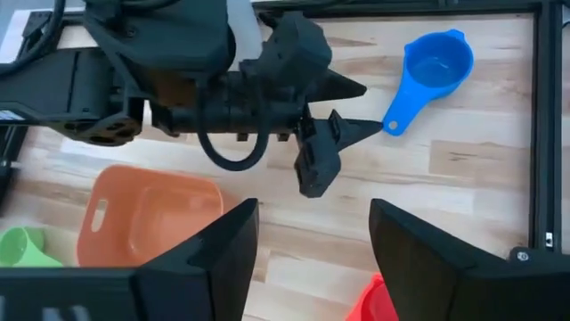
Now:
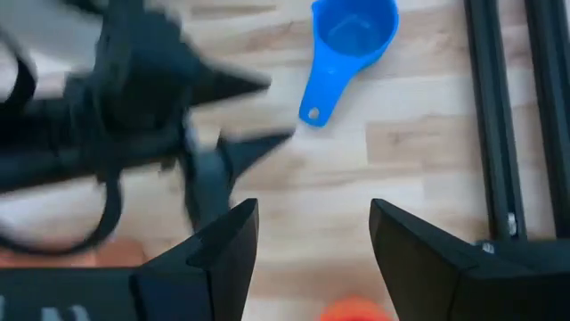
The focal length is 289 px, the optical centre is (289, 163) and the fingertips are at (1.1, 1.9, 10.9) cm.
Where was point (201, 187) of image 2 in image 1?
[317, 143]
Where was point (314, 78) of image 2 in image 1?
[398, 98]
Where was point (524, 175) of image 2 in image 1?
[565, 204]
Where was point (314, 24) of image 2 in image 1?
[405, 59]
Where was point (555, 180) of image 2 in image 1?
out of view
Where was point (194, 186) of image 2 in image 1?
[312, 141]
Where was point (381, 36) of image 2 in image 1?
[457, 74]
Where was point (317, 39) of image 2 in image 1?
[405, 70]
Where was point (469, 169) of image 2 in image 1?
[517, 191]
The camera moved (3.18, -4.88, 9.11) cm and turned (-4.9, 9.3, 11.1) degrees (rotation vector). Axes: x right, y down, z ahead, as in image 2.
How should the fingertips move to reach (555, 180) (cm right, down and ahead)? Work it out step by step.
Match in image 1: out of view, so can't triangulate
Depth by eye ≈ 24.6 cm
Right of the camera ≈ 22.9 cm
Down from the camera ≈ 1.5 cm
From the fingertips = (right, down, depth) − fingertips = (22.9, 1.5, 24.6) − (1.1, 1.9, 10.9) = (21.8, -0.4, 13.7) cm
If I closed now, would that point be between the fingertips? no
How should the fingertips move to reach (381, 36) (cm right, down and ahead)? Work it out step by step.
Match in image 1: (457, 74)
Lens distortion: small
With the camera's turn undone = (457, 74) rotated by (4.9, -9.3, -11.1) degrees = (383, 28)
Disparity in y = 28 − 36 = -8 px, too small to triangulate
Depth by eye ≈ 27.0 cm
Right of the camera ≈ 8.7 cm
Down from the camera ≈ -12.0 cm
From the fingertips = (right, down, depth) − fingertips = (8.7, -12.0, 27.0) − (1.1, 1.9, 10.9) = (7.6, -13.9, 16.1) cm
If I closed now, would that point be between the fingertips? no
